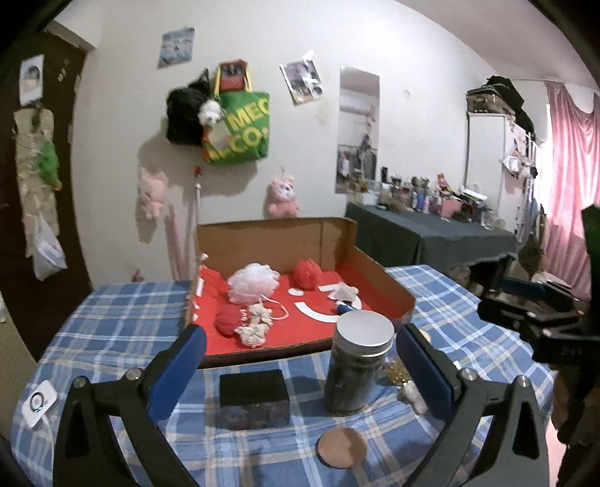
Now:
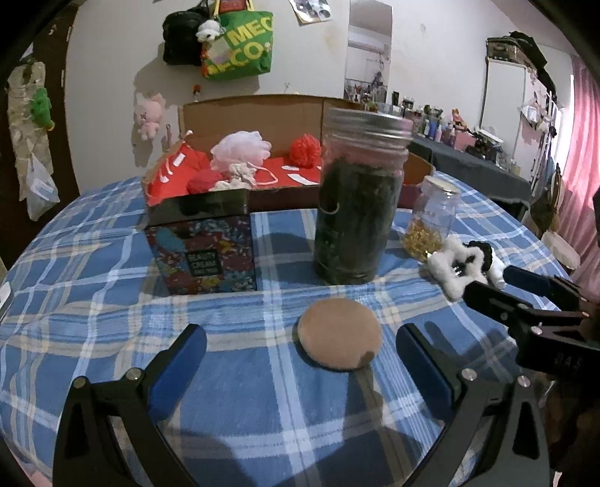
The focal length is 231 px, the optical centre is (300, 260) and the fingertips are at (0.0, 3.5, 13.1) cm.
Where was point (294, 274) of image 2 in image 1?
[311, 409]
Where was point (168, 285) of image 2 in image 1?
[231, 425]
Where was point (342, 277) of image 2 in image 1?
[343, 412]
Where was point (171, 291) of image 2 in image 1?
[231, 427]
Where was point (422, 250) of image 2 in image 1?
[400, 378]
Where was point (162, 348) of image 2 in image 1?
[235, 464]
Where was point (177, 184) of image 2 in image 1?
[205, 319]
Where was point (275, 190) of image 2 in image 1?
[293, 347]
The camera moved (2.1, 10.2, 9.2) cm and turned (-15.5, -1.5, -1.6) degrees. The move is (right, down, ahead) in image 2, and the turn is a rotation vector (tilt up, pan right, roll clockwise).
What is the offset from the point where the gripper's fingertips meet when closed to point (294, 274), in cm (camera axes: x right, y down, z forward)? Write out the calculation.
Match in image 1: (311, 409)
Lens distortion: too large to triangulate
Depth by eye: about 18.6 cm
Right of the camera = (x - centre x) * depth / focal length = (294 - 300) * 18.6 / 231 = -0.5 cm
Down from the camera = (y - centre y) * depth / focal length = (274 - 260) * 18.6 / 231 = 1.1 cm
From the fingertips = (right, down, depth) - fingertips = (-0.5, 1.1, 18.6) - (0.0, 3.5, 13.1) = (-0.5, -2.4, 5.5) cm
Is that point where the fingertips would close? no
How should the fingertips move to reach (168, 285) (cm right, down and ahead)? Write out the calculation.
Match in image 1: (231, 425)
Lens distortion: too large to triangulate
Depth by eye: about 14.7 cm
Right of the camera: about -9.6 cm
Down from the camera: about 1.8 cm
From the fingertips = (right, down, depth) - fingertips = (-9.6, 1.8, 14.7) - (0.0, 3.5, 13.1) = (-9.6, -1.7, 1.6) cm
Is that point where the fingertips would close? no
